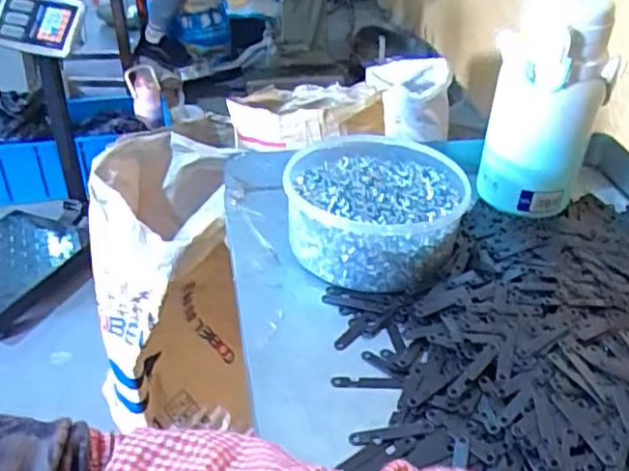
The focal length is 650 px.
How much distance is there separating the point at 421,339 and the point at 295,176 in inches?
6.98

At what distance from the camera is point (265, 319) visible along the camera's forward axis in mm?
482

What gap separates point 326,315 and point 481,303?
0.383 feet

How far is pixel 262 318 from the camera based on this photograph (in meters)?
0.485

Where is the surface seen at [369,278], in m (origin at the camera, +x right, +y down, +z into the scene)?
(0.043, 0.033, 0.504)

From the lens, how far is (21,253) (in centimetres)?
178.5

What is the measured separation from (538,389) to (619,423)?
4.9cm

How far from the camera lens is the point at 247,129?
1438 mm

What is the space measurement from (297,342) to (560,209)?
11.74 inches

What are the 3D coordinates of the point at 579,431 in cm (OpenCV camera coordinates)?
(15.5, 11.5, 37.4)

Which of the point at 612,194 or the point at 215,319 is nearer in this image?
the point at 612,194

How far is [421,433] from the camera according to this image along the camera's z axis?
0.395 meters

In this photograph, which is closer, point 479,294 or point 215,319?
point 479,294

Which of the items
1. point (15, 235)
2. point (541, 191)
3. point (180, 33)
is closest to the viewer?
point (541, 191)

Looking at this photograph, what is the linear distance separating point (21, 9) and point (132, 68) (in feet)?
2.431

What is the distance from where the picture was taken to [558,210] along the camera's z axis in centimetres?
60.7

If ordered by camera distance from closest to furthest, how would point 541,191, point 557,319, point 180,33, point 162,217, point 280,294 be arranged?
1. point 557,319
2. point 280,294
3. point 541,191
4. point 162,217
5. point 180,33

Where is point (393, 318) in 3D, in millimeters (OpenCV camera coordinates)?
(59, 63, 485)

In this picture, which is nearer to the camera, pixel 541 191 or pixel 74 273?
pixel 541 191

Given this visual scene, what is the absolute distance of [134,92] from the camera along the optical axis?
2270mm

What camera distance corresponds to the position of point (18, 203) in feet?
6.681

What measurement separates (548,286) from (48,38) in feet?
4.482

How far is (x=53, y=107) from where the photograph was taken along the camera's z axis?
191.1 centimetres
